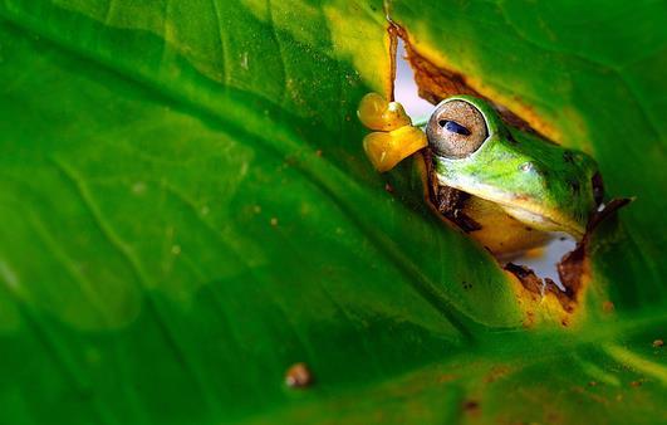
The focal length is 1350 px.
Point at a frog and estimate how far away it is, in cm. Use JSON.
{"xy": [489, 171], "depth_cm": 14.9}
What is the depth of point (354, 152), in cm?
13.1
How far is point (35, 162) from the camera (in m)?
0.110
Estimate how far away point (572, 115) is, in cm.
15.3
